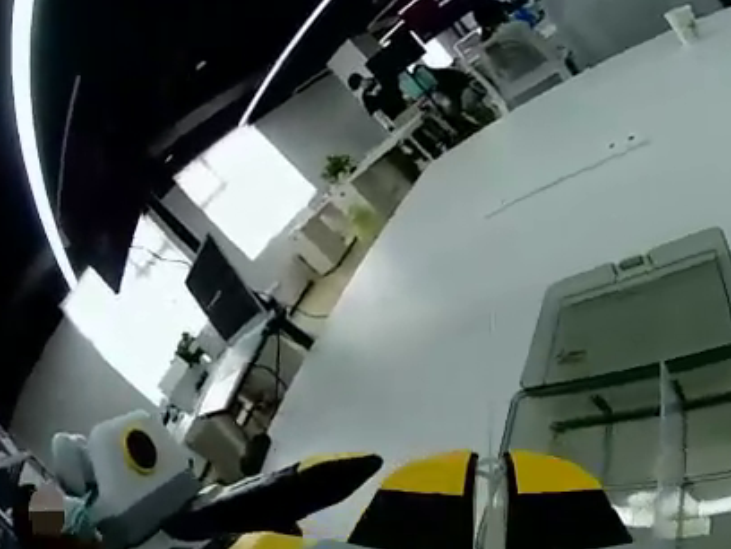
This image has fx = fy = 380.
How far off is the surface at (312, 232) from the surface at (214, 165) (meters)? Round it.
1.9 metres

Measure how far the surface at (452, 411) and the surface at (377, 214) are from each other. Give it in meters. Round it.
3.9 metres

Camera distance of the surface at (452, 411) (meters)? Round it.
0.3 metres

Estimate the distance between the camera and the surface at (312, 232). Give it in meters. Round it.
4.9 metres

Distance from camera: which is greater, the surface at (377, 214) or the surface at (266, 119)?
The surface at (266, 119)

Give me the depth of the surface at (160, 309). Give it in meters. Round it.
4.1 metres

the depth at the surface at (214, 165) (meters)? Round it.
5.0 metres

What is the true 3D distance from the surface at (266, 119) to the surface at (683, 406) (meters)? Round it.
6.2 metres

